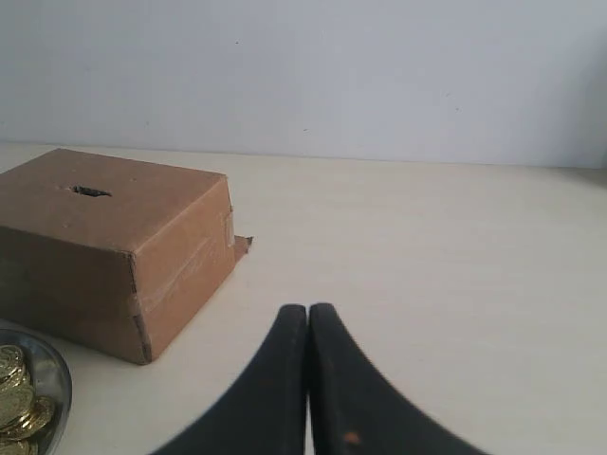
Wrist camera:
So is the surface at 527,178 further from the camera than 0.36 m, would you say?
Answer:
Yep.
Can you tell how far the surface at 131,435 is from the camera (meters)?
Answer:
0.324
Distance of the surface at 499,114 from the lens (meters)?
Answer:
0.655
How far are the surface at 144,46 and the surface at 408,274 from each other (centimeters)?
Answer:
50.6
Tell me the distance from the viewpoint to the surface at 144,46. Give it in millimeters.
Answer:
693
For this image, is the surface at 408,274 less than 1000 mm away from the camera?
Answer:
Yep.
